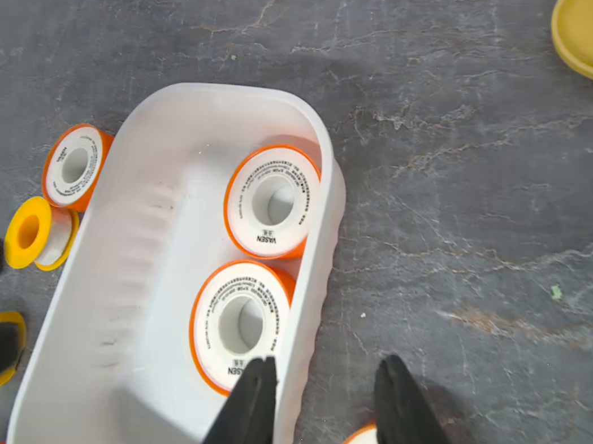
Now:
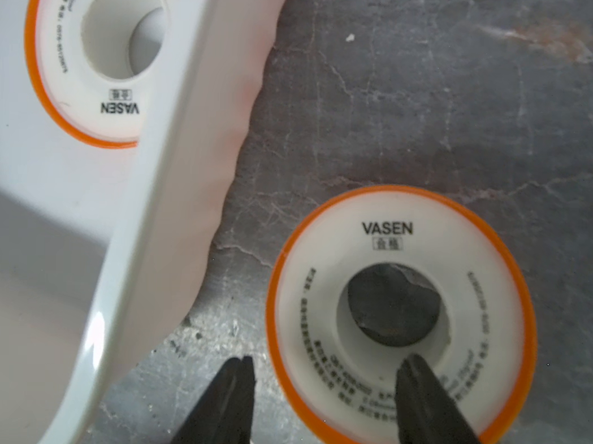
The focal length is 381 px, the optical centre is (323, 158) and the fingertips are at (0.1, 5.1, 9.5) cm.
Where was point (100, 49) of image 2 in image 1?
[226, 334]
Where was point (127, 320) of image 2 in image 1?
out of view
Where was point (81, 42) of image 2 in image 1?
[218, 330]
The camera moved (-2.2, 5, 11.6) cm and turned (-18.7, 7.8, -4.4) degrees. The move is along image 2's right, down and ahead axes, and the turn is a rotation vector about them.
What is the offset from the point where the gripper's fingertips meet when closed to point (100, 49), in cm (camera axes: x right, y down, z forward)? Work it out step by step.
Same point in image 1: (226, 334)
Lens distortion: small, but non-square pixels can throw off triangulation
Depth by eye: about 12.8 cm
Right of the camera: about -7.5 cm
Down from the camera: about -3.4 cm
From the fingertips = (right, down, depth) - fingertips = (-7.5, -3.4, 12.8) - (0.1, 5.1, 9.5) = (-7.6, -8.5, 3.3) cm
Is that point where the fingertips would close? no
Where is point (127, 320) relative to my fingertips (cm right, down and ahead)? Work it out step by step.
Same point in image 1: out of view, so can't triangulate
Depth by eye: about 8.1 cm
Right of the camera: about -4.2 cm
Down from the camera: about 3.2 cm
From the fingertips = (right, down, depth) - fingertips = (-4.2, 3.2, 8.1) - (0.1, 5.1, 9.5) = (-4.3, -1.9, -1.4) cm
Is that point where the fingertips would close? no
